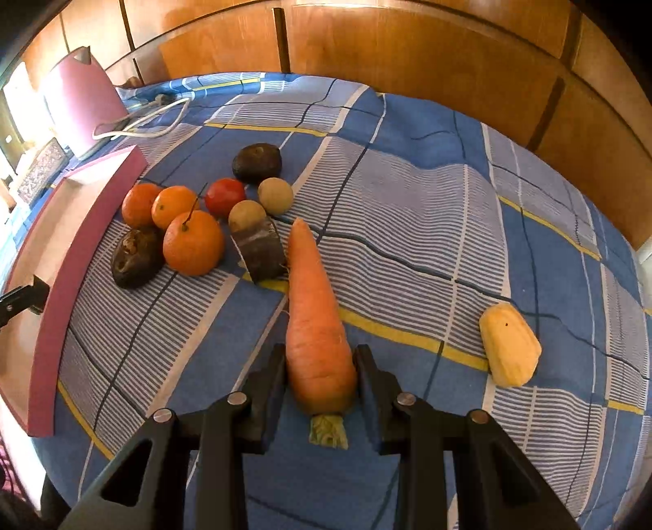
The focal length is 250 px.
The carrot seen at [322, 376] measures 0.027 m across.
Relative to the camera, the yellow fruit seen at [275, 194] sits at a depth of 0.157 m.
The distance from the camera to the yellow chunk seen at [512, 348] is 0.103 m.
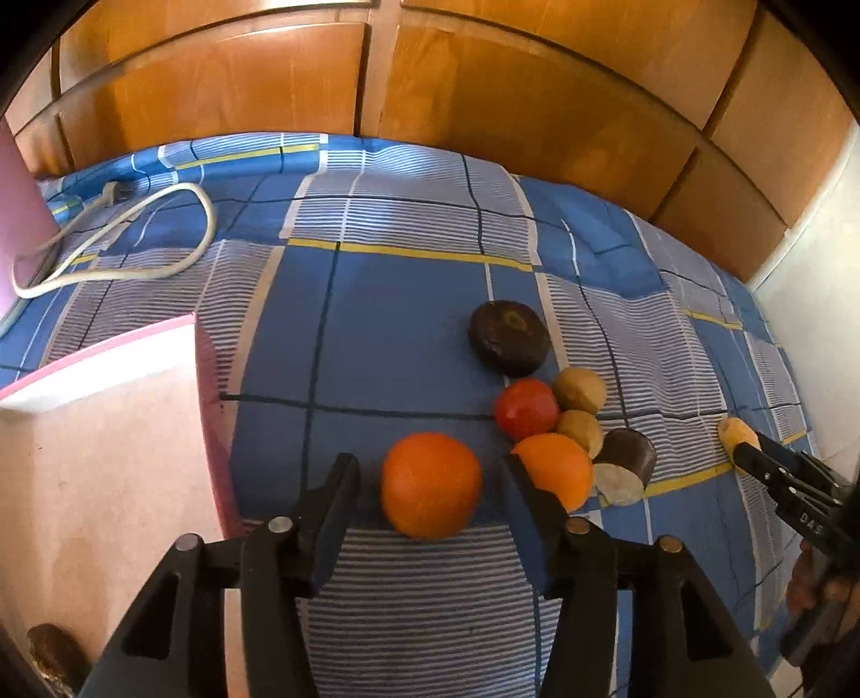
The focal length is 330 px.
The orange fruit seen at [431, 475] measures 0.034 m across.
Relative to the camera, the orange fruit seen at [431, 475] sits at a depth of 0.102 m.
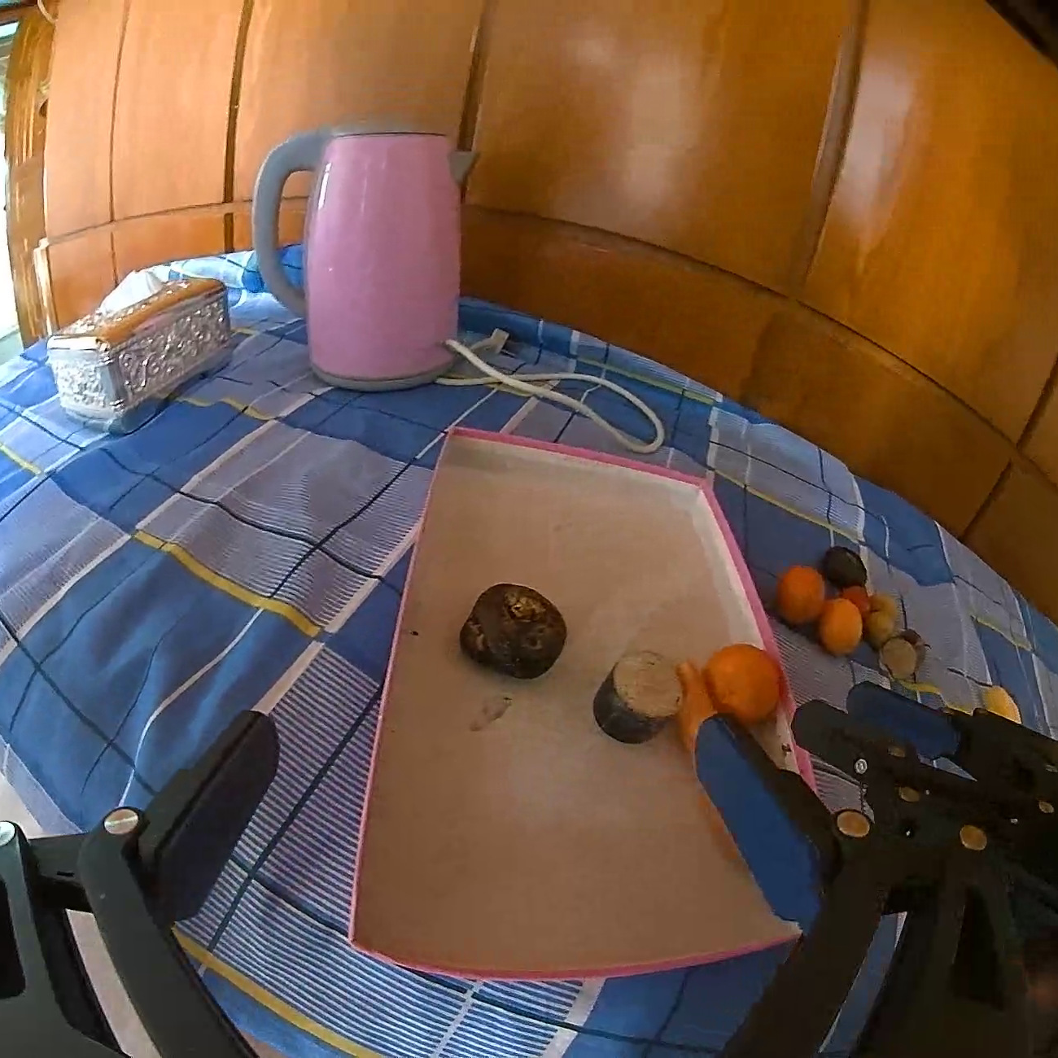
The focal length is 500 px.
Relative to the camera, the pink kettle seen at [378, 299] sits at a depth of 0.370 m.
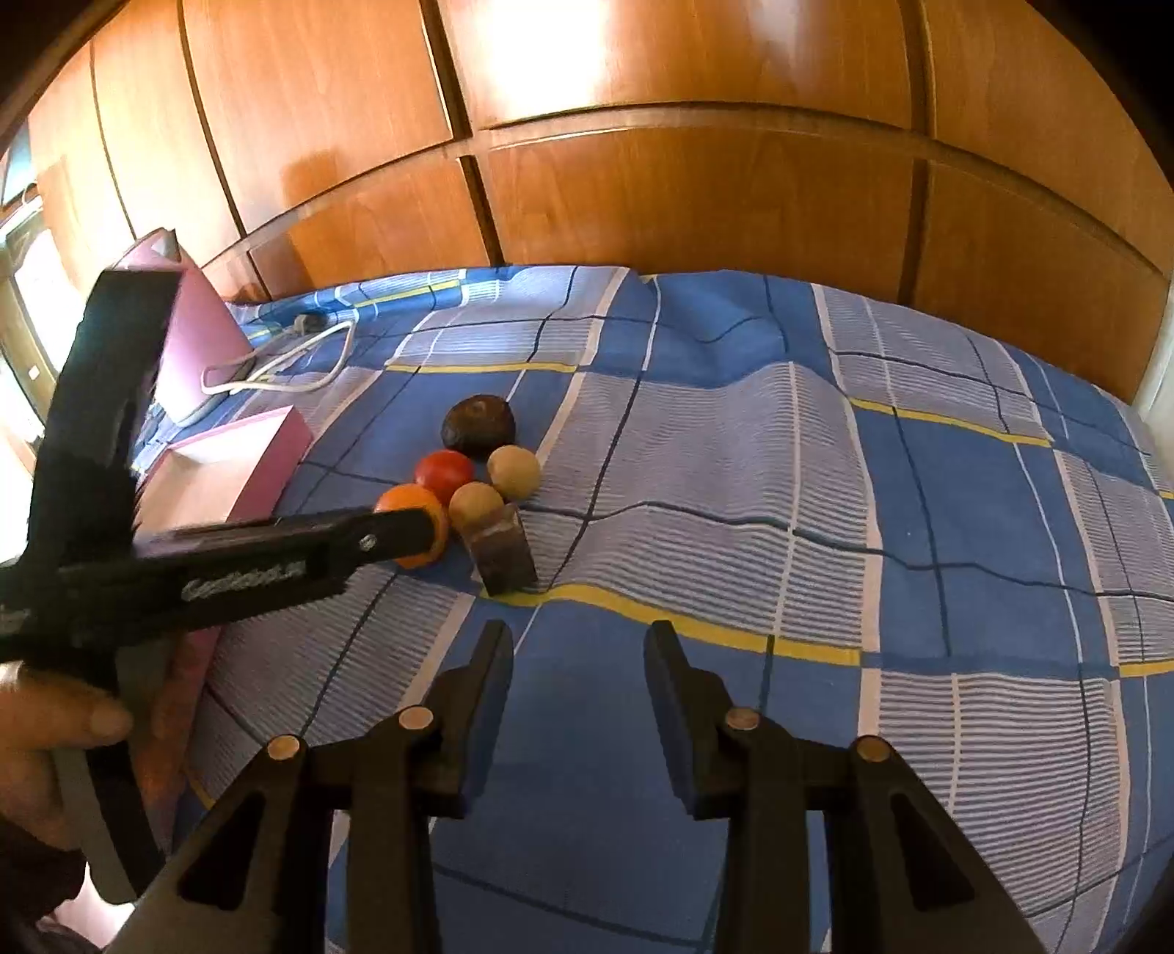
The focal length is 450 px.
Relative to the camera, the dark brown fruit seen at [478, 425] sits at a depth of 0.234 m.
